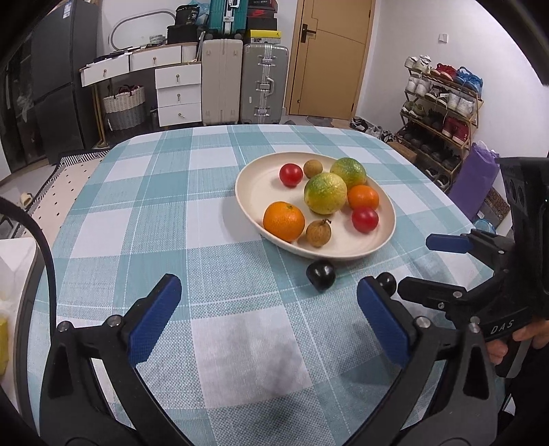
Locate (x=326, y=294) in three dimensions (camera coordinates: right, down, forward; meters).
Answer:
(0.064, 0.088, 0.216)

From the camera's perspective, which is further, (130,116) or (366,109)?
(366,109)

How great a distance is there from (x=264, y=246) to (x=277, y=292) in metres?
0.064

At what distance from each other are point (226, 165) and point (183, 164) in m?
0.089

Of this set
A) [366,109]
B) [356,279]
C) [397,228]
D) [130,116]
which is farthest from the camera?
[366,109]

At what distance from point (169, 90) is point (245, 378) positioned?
2000 millimetres

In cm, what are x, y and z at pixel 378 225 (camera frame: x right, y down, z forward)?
(16.6, 1.5, 28.9)

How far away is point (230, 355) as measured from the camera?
15.8cm

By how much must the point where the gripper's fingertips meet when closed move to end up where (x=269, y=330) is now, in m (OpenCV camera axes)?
(0.001, 0.076, 0.052)

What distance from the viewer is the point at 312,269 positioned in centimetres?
21.6

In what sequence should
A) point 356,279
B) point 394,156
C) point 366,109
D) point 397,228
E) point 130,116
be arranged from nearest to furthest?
point 356,279 < point 397,228 < point 394,156 < point 130,116 < point 366,109

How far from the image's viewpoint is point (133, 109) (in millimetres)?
1421

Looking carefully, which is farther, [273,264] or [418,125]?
[418,125]

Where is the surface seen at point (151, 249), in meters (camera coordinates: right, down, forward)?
(-0.146, 0.044, 0.233)

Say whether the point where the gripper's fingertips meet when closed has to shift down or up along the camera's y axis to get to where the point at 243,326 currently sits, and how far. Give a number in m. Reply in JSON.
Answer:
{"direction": "down", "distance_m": 0.073}

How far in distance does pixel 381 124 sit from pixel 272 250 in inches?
108.36

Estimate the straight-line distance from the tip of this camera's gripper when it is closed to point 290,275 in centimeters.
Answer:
11.0

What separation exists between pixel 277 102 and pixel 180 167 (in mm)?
1599

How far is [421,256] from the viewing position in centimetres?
26.7

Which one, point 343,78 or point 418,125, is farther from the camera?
point 343,78

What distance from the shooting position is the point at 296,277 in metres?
0.231

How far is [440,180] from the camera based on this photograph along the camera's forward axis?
1498mm

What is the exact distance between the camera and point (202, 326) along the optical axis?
0.578 feet

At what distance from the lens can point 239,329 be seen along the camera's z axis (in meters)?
0.179

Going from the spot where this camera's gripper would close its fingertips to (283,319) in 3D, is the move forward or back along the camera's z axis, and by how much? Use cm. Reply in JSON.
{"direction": "forward", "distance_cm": 6.1}

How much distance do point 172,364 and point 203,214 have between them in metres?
0.202

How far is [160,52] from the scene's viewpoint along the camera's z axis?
1.127 metres
